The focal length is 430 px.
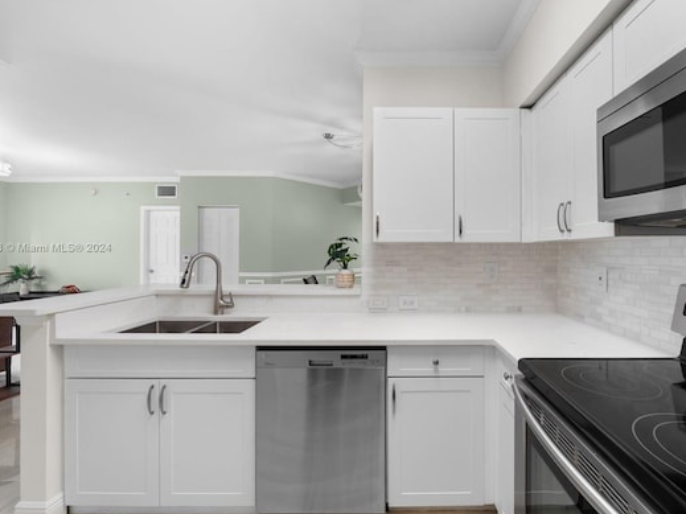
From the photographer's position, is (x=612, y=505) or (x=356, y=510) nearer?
(x=612, y=505)

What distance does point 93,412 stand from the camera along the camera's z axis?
203 centimetres

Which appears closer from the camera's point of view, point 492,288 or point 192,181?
point 492,288

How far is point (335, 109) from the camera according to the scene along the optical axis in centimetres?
380

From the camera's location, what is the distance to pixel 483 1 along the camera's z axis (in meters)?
2.08

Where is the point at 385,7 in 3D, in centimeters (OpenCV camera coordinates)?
(22, -128, 216)

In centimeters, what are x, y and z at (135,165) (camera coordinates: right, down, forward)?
(-315, -140, 669)

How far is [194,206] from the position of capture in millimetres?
7116

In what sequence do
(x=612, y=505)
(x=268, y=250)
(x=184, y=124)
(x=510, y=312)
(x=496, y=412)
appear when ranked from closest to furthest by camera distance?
(x=612, y=505), (x=496, y=412), (x=510, y=312), (x=184, y=124), (x=268, y=250)

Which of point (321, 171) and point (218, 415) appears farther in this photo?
point (321, 171)

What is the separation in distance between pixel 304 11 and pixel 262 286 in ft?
5.46

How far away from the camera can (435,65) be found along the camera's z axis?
2652 millimetres

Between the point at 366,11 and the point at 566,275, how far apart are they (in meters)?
1.83

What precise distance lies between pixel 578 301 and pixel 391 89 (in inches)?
66.5

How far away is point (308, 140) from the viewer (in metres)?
5.01

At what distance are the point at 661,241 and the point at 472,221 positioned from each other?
90 cm

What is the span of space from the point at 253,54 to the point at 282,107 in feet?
3.48

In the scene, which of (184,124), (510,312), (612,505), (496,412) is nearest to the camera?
(612,505)

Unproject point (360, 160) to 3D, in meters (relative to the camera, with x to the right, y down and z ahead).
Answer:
(0.25, -1.35, 5.96)

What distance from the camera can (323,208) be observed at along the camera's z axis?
8.08 meters

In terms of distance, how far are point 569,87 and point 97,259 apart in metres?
8.13

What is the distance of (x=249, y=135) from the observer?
4.86m

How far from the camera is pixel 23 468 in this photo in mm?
1984
